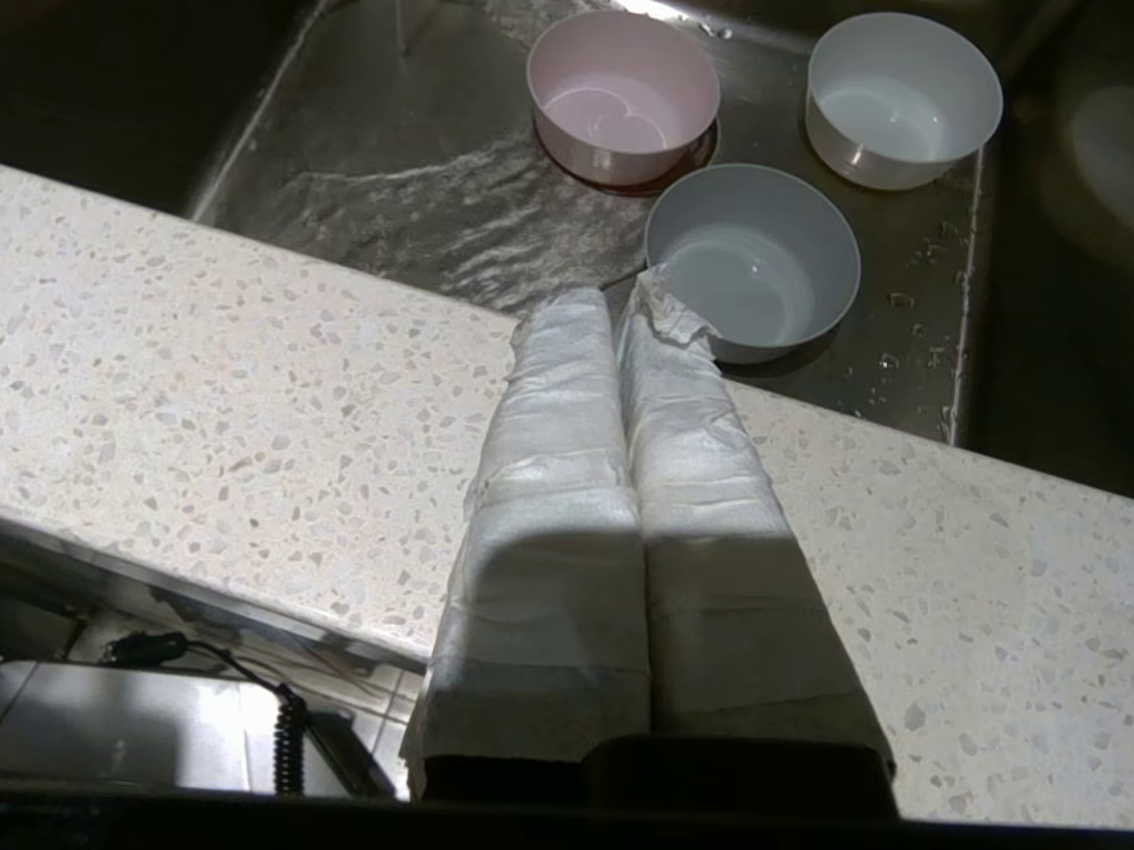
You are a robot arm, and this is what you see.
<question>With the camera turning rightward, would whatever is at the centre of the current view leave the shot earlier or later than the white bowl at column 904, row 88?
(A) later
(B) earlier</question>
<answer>(B)</answer>
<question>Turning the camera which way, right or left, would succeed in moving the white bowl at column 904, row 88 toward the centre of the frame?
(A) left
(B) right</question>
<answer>(B)</answer>
